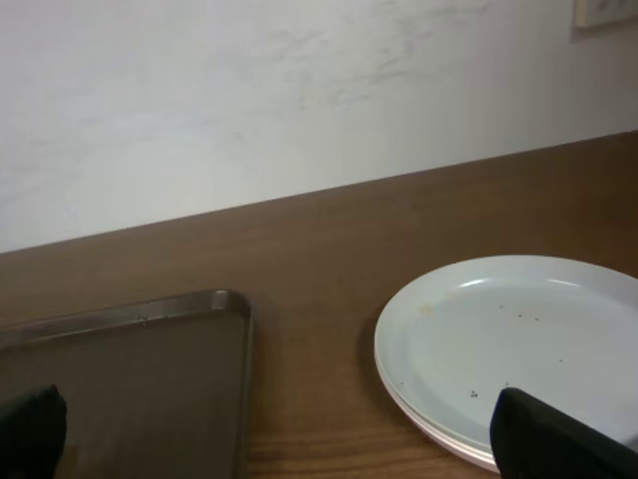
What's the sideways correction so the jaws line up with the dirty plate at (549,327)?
190mm right
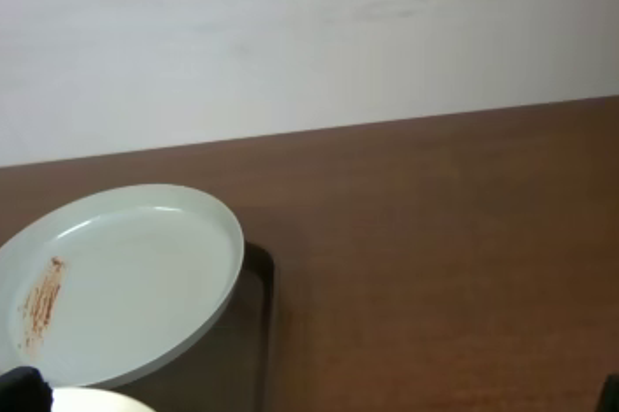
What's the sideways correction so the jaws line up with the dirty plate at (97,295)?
160mm left
